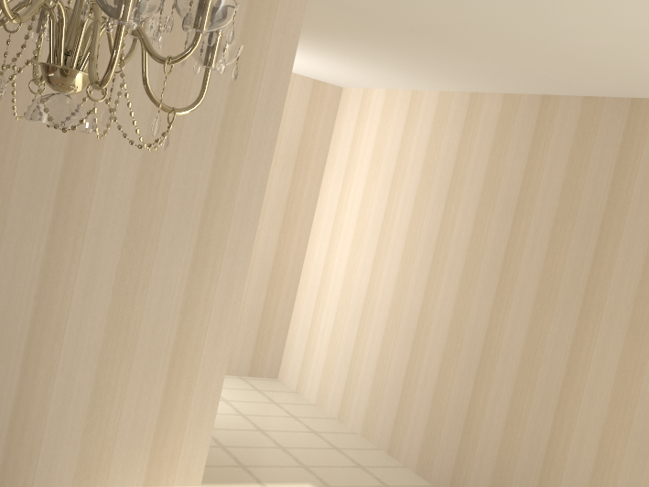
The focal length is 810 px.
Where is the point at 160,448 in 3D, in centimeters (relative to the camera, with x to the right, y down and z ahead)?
(-72, 90, 357)

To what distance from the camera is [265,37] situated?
347 centimetres

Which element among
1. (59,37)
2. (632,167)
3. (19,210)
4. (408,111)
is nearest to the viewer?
(59,37)

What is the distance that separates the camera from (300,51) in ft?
17.2

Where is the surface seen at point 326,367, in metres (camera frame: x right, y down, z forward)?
(0.01, 0.96, 6.31)

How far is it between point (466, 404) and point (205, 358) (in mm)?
2051

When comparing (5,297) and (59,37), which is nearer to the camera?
(59,37)

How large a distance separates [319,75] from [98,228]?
3.36 metres

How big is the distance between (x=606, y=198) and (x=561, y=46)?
3.90 ft

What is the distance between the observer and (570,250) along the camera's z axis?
4.55 m

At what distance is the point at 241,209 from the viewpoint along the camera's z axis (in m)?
3.56

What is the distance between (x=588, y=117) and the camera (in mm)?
4574

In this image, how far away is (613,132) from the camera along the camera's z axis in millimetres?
4420

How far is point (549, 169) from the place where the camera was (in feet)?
15.6

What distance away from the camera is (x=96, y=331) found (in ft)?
10.9

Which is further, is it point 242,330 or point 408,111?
point 242,330

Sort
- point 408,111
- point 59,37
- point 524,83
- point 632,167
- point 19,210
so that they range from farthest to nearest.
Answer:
1. point 408,111
2. point 524,83
3. point 632,167
4. point 19,210
5. point 59,37

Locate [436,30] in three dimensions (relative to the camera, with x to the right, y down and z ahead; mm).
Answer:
(511, -976, 3719)

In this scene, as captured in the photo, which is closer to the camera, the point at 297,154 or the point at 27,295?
the point at 27,295

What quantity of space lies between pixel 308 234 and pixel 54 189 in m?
3.77

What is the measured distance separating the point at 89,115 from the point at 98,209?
7.24ft

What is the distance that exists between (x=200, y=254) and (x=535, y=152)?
91.3 inches

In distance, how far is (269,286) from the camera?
666 centimetres
